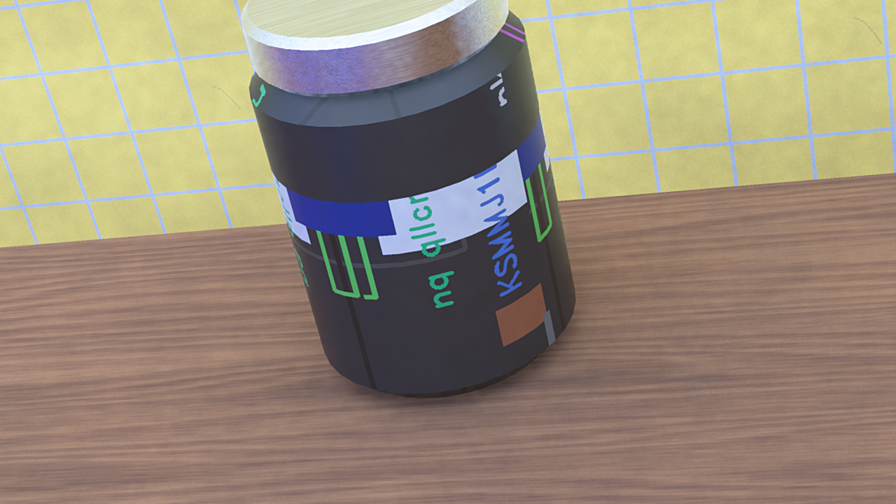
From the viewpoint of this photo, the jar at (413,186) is 39.3 cm away.
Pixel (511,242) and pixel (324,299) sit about 5.0 cm from each other.
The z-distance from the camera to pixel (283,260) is 50.6 cm.
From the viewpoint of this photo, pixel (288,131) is 39.5 cm away.
